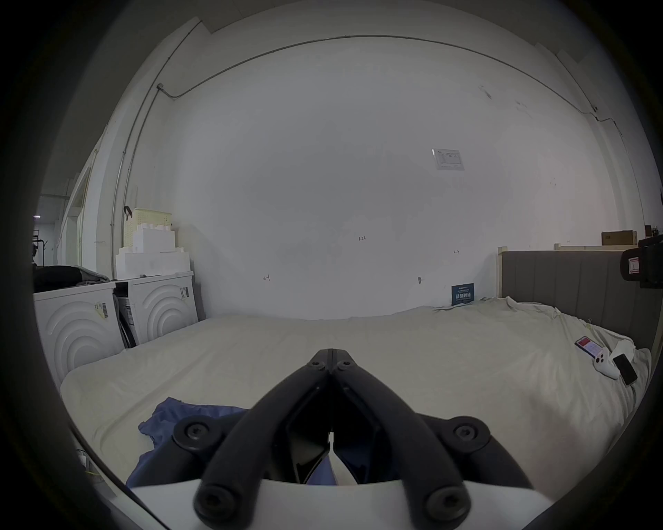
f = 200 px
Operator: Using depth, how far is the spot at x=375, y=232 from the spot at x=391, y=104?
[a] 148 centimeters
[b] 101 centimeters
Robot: b
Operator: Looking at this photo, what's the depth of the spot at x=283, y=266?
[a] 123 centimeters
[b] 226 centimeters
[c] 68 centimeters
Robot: a
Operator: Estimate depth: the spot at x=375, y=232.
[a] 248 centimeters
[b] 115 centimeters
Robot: b
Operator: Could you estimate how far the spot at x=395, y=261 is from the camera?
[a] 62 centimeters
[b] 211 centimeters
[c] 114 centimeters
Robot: c
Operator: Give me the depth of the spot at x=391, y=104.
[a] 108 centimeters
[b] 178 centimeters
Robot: a
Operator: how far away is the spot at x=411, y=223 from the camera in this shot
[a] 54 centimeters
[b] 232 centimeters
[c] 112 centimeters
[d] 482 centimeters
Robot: c
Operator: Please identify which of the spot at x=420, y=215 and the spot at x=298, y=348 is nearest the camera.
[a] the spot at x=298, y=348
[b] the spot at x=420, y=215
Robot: a
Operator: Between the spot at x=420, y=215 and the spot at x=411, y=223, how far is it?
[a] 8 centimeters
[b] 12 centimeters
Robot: a
